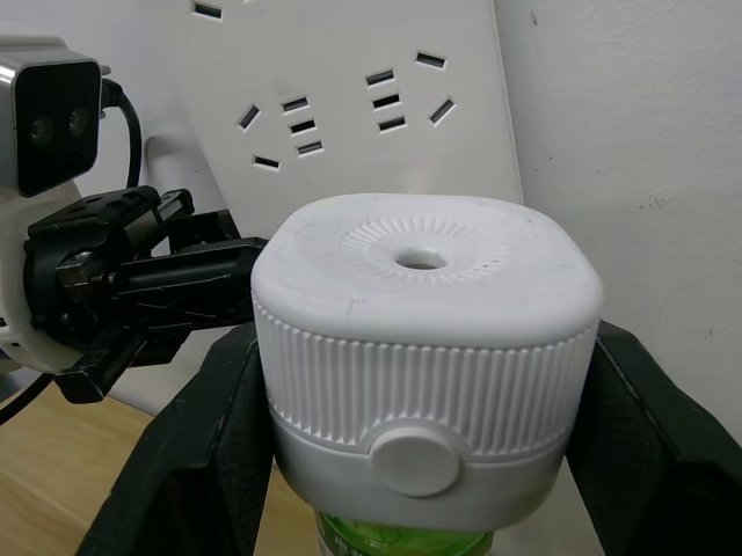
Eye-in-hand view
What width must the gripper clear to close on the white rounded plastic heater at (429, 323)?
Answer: ~5.0 cm
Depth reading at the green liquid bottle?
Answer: ~8.2 cm
